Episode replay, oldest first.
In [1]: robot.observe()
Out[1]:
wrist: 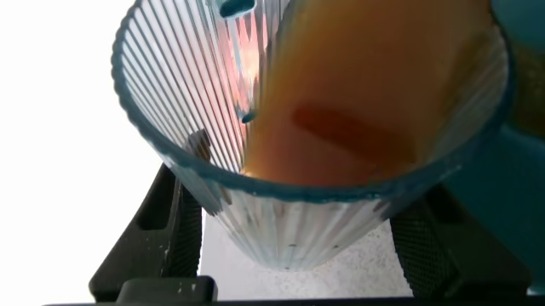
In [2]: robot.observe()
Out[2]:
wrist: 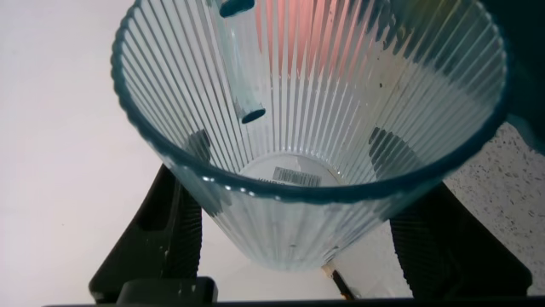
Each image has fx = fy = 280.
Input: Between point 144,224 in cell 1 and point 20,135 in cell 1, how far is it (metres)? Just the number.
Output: 0.363
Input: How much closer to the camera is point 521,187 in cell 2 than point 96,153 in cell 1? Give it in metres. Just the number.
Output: 0.192
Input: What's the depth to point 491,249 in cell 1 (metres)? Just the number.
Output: 0.070
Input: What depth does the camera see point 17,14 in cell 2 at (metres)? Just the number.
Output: 0.301
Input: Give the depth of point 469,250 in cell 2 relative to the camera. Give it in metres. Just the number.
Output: 0.071
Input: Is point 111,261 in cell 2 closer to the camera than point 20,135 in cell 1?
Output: Yes.
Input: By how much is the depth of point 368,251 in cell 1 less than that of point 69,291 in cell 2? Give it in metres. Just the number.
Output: 0.418
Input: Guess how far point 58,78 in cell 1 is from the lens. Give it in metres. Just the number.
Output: 0.307
